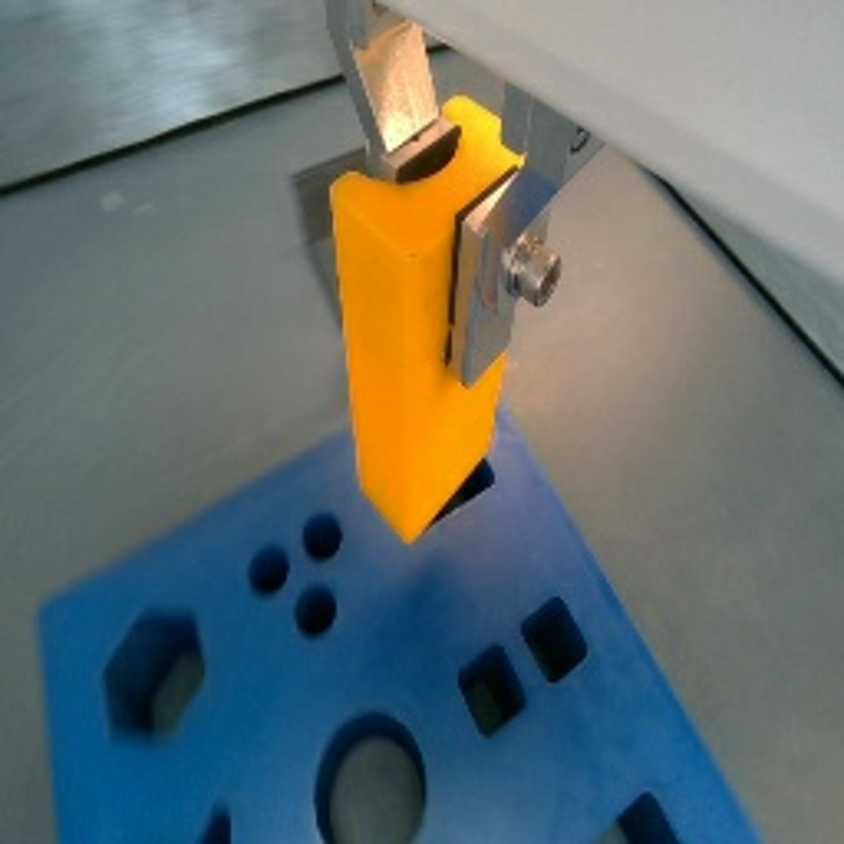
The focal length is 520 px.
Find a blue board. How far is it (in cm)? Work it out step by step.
Location: (209, 684)
Opposite edges: (44, 631), (634, 631)
Size in pixels = 634 - 44 = 590 px
Actual size ≈ 25.6 cm
Depth = focal length · actual size / size in pixels = 520 · 25.6 / 590 = 22.6 cm
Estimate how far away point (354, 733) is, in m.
0.223
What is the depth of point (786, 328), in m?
0.369
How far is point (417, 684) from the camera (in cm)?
21.4
